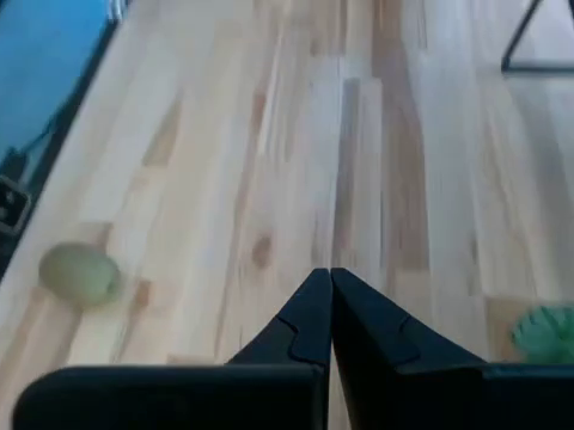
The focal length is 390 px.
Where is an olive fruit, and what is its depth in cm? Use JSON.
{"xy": [79, 271], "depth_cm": 32.0}
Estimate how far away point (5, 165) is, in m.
0.42
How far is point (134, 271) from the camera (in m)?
0.36
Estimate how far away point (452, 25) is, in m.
0.48
